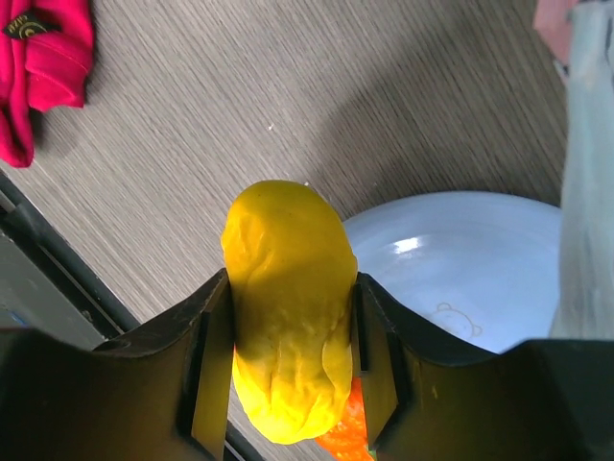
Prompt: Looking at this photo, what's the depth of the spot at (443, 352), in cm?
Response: 6.7 cm

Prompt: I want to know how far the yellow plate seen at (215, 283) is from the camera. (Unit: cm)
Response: I can't find the yellow plate in this picture.

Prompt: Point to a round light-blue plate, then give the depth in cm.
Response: (461, 260), 19.4 cm

